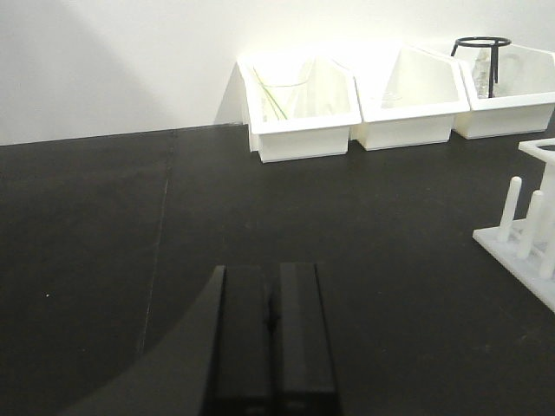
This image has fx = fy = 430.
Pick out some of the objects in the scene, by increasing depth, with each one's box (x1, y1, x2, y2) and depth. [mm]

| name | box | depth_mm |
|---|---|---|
| white plastic bin | [454, 44, 555, 139] | 624 |
| clear plastic bottle | [473, 48, 490, 99] | 690 |
| black ring stand | [451, 36, 512, 98] | 715 |
| white plastic bin | [334, 41, 469, 150] | 762 |
| white plastic bin | [238, 52, 361, 162] | 800 |

